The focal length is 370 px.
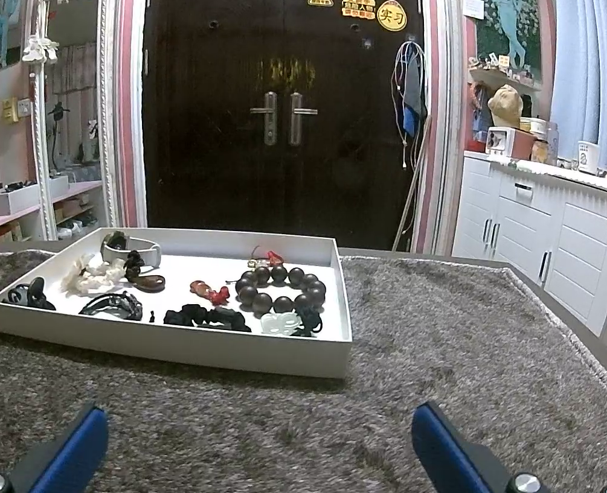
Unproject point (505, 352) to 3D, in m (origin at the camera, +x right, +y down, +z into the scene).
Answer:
(0.192, 0.091, 0.300)

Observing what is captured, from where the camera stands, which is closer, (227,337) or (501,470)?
(501,470)

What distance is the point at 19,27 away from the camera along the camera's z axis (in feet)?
3.963

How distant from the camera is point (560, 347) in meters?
0.312

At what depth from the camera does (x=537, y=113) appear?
1473 mm

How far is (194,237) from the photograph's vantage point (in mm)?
471

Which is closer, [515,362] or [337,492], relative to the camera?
[337,492]

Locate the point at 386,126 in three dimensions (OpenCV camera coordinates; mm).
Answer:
(432, -617, 1804)

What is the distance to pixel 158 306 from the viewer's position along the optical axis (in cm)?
33.8

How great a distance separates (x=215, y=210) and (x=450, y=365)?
5.726 feet

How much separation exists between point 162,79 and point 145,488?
192.9 cm

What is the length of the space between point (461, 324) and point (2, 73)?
6.981ft

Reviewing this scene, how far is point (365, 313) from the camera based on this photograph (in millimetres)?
358

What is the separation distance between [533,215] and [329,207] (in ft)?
3.510

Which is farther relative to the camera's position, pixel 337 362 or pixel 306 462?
pixel 337 362

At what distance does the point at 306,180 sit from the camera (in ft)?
6.143

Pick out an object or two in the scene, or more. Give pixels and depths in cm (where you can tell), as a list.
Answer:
- white tray (173, 344): 25.0 cm
- black braided band (112, 305)
- red charm (208, 292): 36.1 cm
- pale jade pendant (279, 323): 30.5 cm
- dark wooden bead bracelet (281, 290)

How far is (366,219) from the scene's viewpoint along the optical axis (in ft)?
6.378
